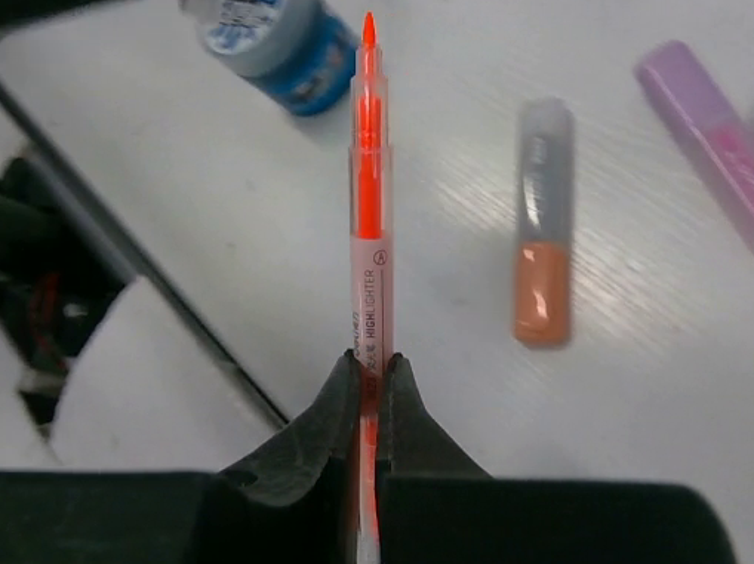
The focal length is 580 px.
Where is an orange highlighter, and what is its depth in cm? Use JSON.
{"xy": [544, 151], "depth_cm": 27.2}
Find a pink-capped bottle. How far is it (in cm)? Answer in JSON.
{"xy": [751, 190], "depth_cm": 22.7}
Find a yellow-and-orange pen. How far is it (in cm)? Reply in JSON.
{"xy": [371, 153], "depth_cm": 12.1}
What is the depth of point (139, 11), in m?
0.461
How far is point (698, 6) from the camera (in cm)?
26.4
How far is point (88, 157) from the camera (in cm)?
45.6
